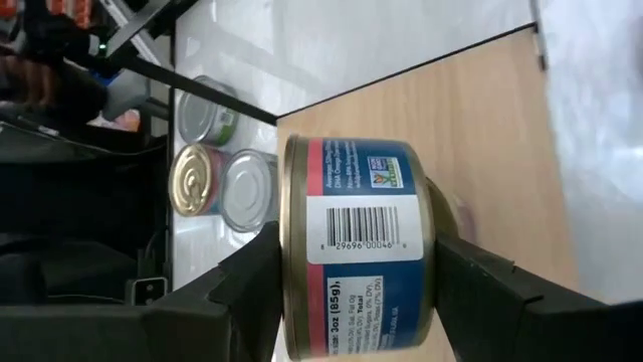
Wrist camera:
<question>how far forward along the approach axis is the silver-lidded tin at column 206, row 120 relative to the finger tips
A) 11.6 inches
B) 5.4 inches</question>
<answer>A</answer>
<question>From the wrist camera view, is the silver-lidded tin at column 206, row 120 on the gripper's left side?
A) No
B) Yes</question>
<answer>B</answer>
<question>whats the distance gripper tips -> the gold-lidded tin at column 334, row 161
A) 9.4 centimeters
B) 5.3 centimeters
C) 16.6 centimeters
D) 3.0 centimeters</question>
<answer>D</answer>
